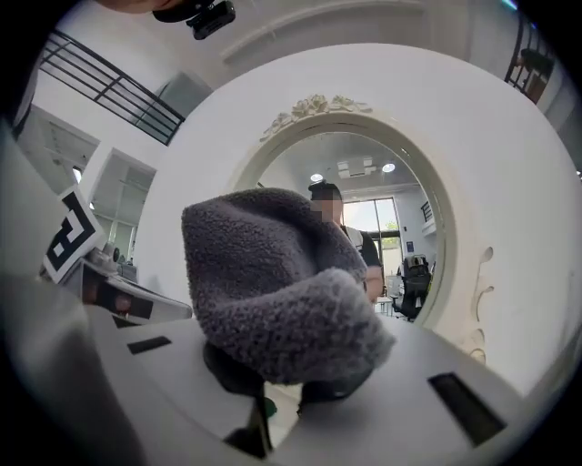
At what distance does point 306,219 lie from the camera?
8.0 centimetres

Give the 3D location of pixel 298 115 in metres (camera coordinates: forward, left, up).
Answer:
(0.305, -0.013, 0.312)

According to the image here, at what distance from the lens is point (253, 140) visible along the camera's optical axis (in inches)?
14.08

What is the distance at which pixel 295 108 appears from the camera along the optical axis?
11.85 inches

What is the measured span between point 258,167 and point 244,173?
0.05 metres

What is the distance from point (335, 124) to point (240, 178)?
0.29 m

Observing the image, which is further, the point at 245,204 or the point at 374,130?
the point at 374,130

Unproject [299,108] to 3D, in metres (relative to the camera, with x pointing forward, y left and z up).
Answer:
(0.297, -0.016, 0.329)

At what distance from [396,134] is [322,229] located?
30.3 centimetres

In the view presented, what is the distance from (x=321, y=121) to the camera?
0.996 feet

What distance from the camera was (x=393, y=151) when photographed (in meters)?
0.24

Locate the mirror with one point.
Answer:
[446,210]

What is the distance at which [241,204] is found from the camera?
0.07 meters

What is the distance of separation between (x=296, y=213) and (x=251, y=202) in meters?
0.03

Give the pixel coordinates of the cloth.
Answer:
(272,282)

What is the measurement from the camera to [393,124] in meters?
0.20

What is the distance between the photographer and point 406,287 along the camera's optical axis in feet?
6.36
